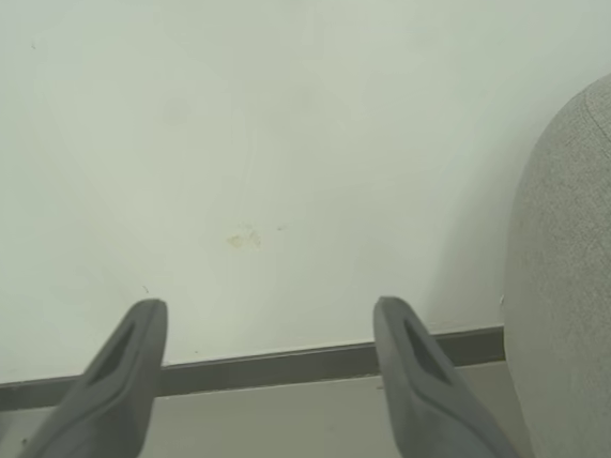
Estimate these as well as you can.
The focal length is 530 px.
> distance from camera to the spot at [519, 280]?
0.359m.
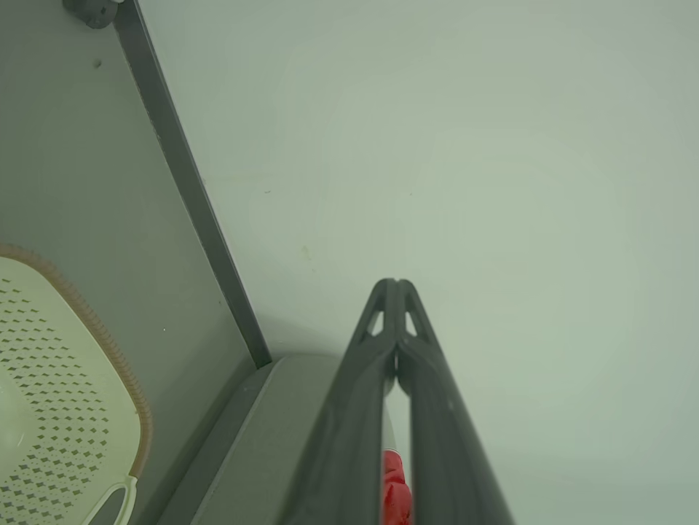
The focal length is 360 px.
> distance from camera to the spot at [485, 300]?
0.668m.
